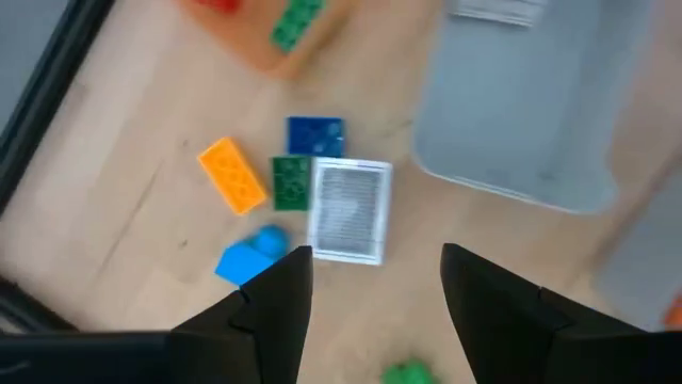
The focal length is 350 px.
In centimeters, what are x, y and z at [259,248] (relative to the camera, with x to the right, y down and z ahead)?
(-7.3, 4.5, 29.9)

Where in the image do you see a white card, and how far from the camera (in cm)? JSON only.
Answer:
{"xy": [348, 207], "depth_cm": 30.0}

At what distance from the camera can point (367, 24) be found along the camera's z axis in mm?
290

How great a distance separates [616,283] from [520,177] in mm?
132

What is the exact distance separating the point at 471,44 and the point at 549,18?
6.3 centimetres

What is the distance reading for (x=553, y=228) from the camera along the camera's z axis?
0.304 meters

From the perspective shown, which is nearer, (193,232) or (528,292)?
(528,292)

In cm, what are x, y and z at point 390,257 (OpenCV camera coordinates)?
(4.3, 5.7, 32.1)

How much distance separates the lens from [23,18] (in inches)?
12.35

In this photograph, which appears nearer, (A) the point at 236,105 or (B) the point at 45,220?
(A) the point at 236,105

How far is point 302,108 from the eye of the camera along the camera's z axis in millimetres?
307

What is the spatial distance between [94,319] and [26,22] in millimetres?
293

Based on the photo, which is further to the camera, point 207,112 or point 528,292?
point 207,112

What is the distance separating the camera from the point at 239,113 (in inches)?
12.32

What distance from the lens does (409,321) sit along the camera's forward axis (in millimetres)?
330

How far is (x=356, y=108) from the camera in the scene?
0.302m

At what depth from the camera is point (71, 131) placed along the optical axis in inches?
13.00

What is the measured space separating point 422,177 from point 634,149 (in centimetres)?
17.7
